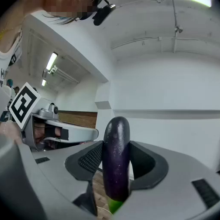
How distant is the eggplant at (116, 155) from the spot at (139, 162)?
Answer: 3.5 centimetres
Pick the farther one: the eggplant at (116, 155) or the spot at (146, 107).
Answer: The spot at (146, 107)
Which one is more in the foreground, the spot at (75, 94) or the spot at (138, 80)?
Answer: The spot at (138, 80)
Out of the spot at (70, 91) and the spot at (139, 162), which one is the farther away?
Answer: The spot at (70, 91)
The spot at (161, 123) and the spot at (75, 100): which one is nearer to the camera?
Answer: The spot at (161, 123)
